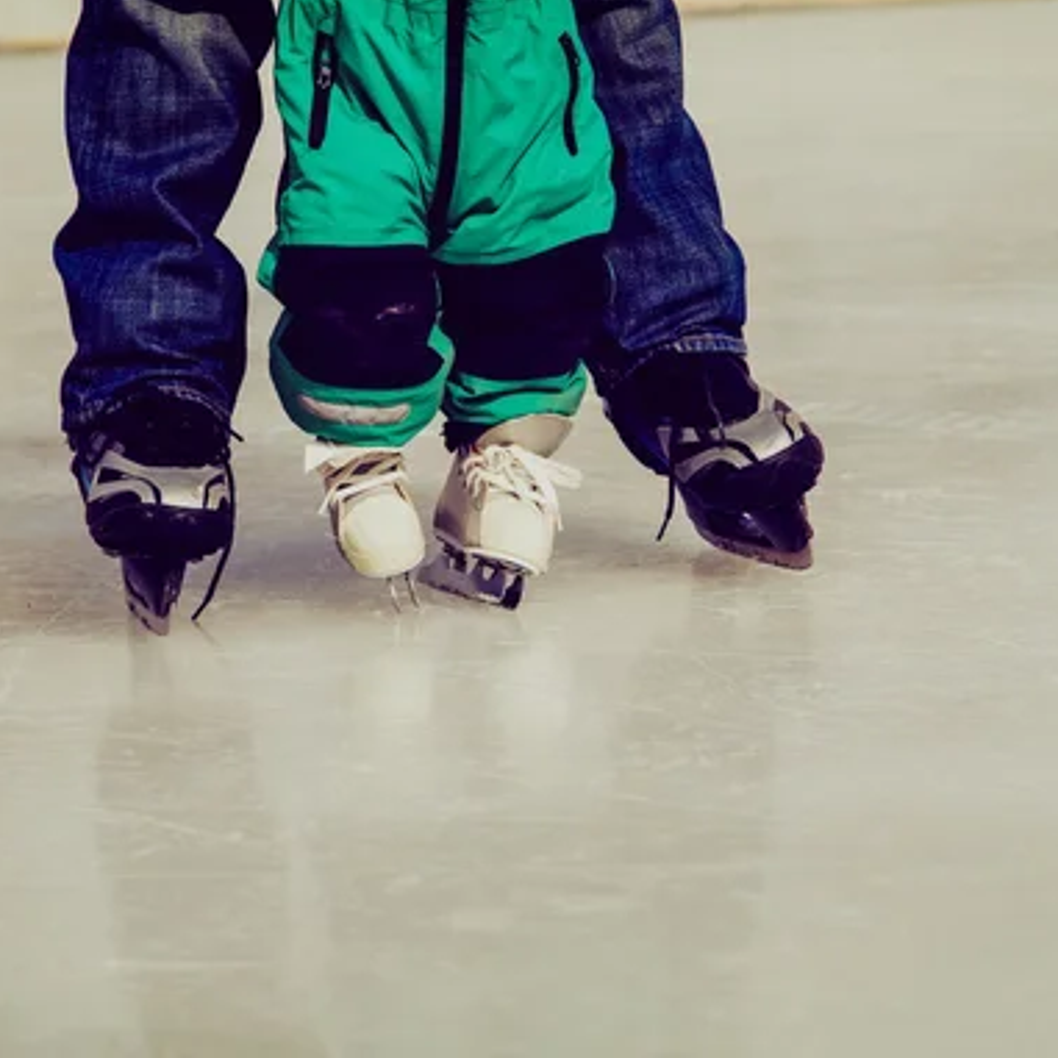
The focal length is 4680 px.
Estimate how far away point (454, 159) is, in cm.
406.5
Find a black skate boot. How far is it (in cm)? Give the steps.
Pixel: (159, 498)
Endpoints: (154, 392), (165, 631)
Size in the image = √((165 - 154)² + (631 - 392)²) = 239 px
True size ≈ 21.0 cm
Distance = focal length · true size / size in the image = 4680 · 21.0 / 239 = 411.2 cm
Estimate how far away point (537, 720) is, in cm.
378.1
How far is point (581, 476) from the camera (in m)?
4.661
